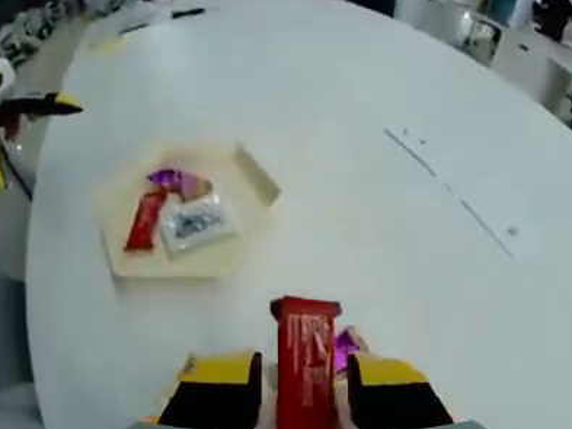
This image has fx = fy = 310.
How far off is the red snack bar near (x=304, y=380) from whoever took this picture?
0.099 meters
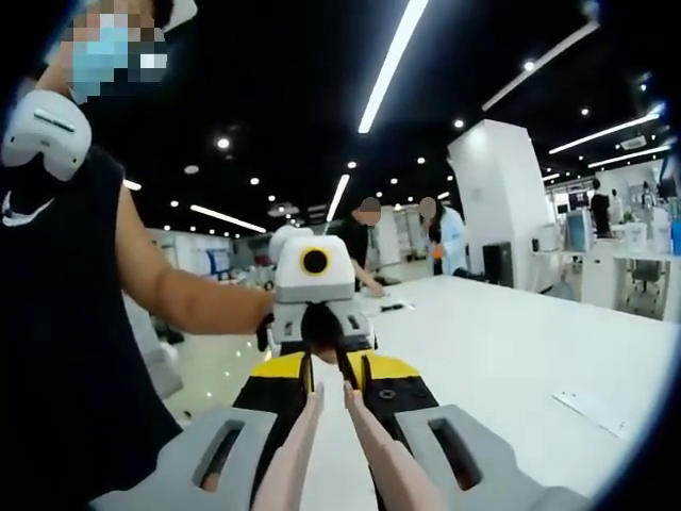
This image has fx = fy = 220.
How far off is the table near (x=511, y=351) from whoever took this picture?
0.512 meters
